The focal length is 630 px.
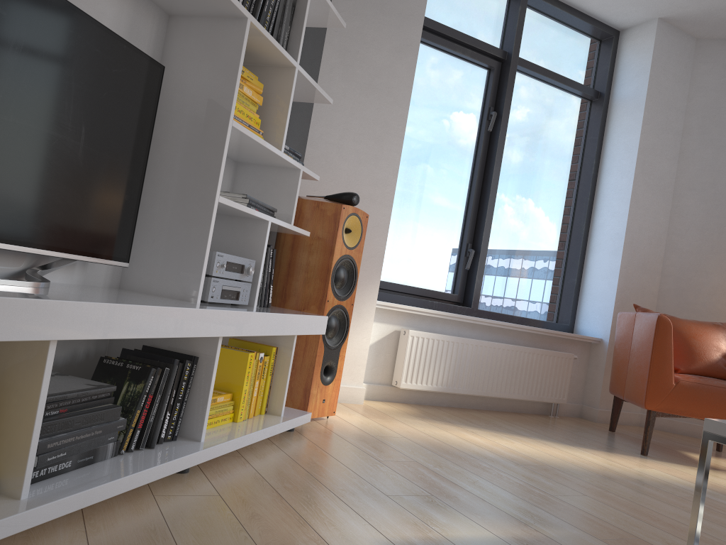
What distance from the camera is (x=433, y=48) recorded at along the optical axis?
14.1ft

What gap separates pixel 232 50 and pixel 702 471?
1.83m

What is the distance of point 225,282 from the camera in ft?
7.07

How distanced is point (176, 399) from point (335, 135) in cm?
199

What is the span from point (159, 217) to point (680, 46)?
438 cm

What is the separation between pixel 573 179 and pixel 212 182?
3.66 meters

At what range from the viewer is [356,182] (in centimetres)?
354

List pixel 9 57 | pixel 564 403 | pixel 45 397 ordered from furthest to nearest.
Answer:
pixel 564 403
pixel 9 57
pixel 45 397

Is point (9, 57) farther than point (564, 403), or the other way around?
point (564, 403)

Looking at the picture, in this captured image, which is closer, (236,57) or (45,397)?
(45,397)

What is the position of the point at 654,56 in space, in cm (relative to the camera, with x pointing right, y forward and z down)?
(215, 464, -159)

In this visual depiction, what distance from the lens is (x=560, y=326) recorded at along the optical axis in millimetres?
4776

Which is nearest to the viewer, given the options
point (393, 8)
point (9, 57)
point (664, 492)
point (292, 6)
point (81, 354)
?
point (9, 57)

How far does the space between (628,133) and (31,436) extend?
4536mm

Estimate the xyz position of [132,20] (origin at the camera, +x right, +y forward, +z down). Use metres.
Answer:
(-0.72, 1.96, -0.78)

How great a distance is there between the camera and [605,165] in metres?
4.84

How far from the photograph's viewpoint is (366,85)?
3.55 meters

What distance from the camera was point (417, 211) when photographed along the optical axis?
14.1 feet

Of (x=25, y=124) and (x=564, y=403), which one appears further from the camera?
(x=564, y=403)

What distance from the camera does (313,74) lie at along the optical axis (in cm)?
335

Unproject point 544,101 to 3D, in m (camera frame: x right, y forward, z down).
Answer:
(1.37, 4.77, -1.30)

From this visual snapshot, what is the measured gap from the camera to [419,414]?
11.8 ft

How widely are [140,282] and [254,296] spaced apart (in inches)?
17.9
